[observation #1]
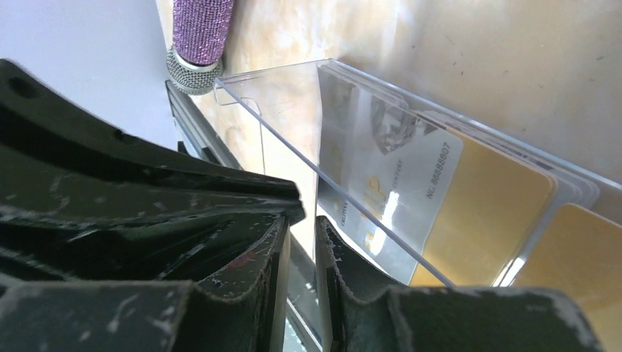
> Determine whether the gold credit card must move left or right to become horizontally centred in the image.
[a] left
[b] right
a
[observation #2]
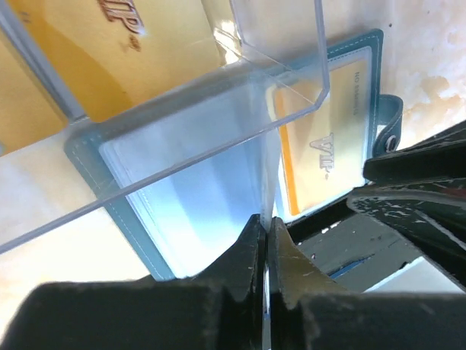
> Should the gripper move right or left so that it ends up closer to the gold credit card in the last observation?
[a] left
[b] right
a
